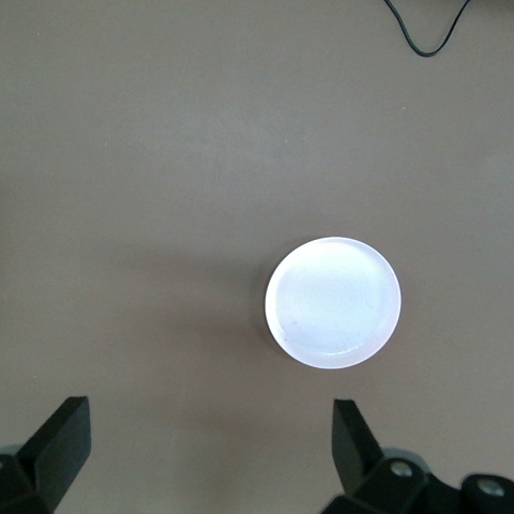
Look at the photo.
fingertips—the white plate at (333, 297) distance?
approximately 43.5 cm

